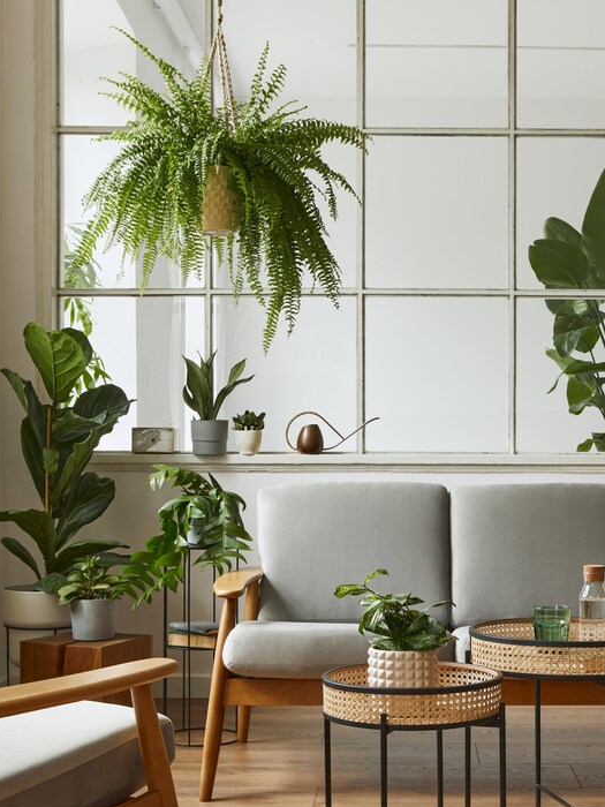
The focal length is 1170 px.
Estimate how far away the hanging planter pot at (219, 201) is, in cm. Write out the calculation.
Endpoints: (221, 165), (221, 237)
True span ~ 21.5 cm
Apparent span = 237 - 165 = 72 px
Depth = focal length * true span / apparent span = 1170 * 21.5 / 72 = 349.4 cm
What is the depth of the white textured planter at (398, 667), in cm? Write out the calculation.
Endpoints: (367, 666), (437, 671)
True span ~ 15.1 cm
Apparent span = sqrt((437 - 367)**2 + (671 - 666)**2) = 70 px
Depth = focal length * true span / apparent span = 1170 * 15.1 / 70 = 252.4 cm
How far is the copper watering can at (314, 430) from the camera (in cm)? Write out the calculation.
Endpoints: (284, 438), (379, 419)
True span ~ 37.3 cm
Apparent span = sqrt((379 - 284)**2 + (438 - 419)**2) = 97 px
Depth = focal length * true span / apparent span = 1170 * 37.3 / 97 = 449.9 cm
